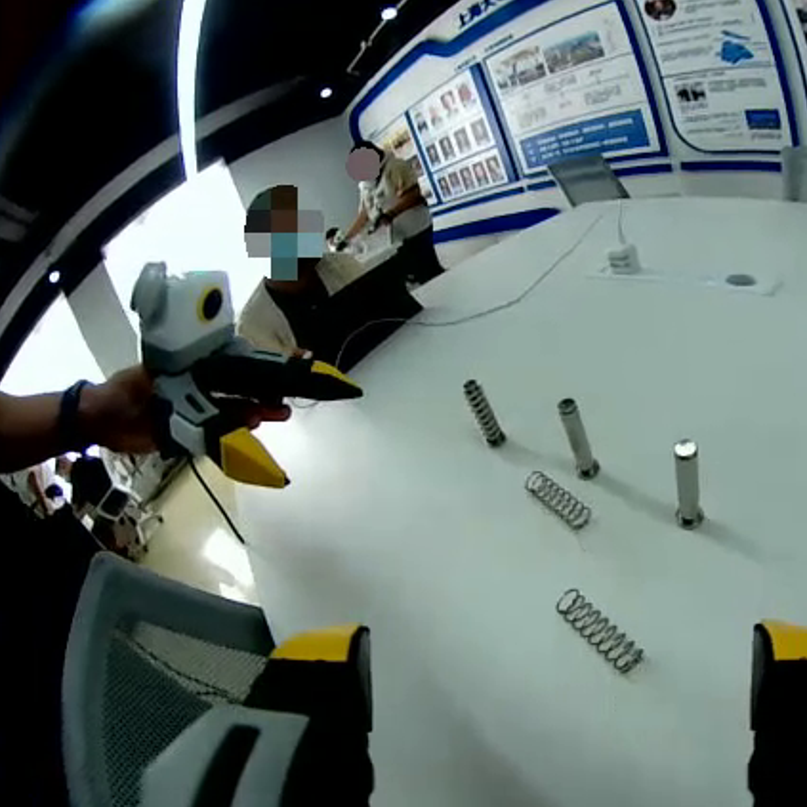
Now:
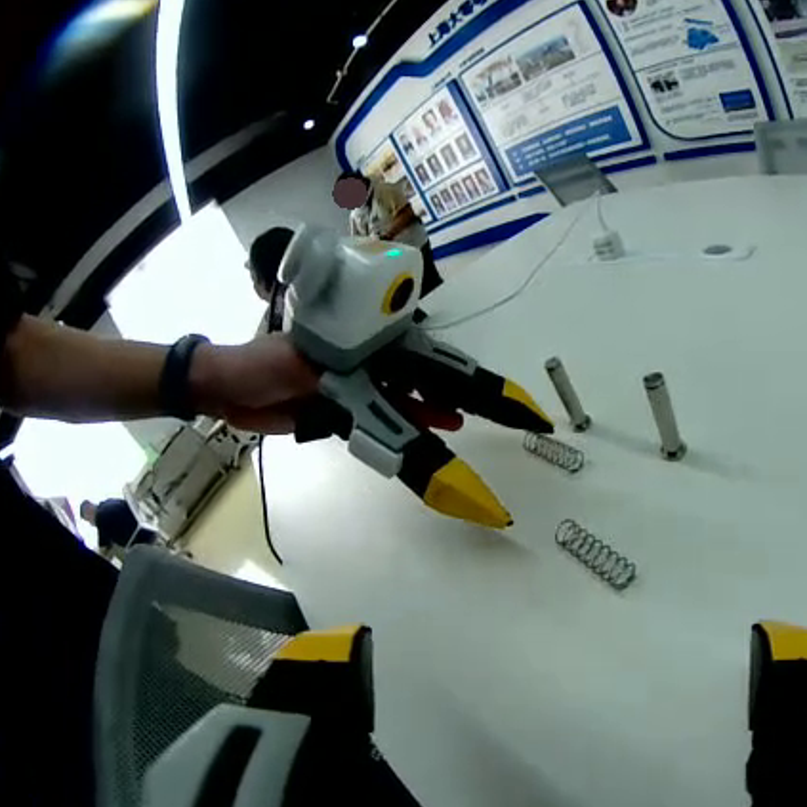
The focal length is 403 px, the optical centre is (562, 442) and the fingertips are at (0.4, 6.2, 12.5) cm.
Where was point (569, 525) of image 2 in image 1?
[573, 596]
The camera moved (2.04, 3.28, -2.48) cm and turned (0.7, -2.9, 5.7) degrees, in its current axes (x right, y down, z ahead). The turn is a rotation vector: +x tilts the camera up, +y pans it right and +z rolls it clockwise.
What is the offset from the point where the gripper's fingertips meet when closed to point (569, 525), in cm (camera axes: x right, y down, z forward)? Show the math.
In image 1: (573, 596)
Lens distortion: small
With the camera's turn undone = (573, 596) rotated by (-0.7, 2.9, -5.7) degrees = (609, 599)
Parallax in y = 599 - 525 = 74 px
Pixels from centre = 599 - 442 = 157 px
Depth = (focal length × move down - pixels from centre × move ahead) / parallax = (403 × 3.28 - 157 × (-2.48)) / 74 = (1321.84 - (-389.36)) / 74 = 1711.2 / 74 = 23.1 cm
Right of the camera = (x - centre x) × depth / focal length = (569 - 562) × 23.1 / 403 = 0.4 cm
Down from the camera = (y - centre y) × depth / focal length = (525 - 442) × 23.1 / 403 = 4.8 cm
From the fingertips = (right, down, depth) - fingertips = (0.4, 4.8, 23.1) - (0.4, 6.2, 12.5) = (0.0, -1.4, 10.6) cm
Would the fingertips close on that exact spot? no
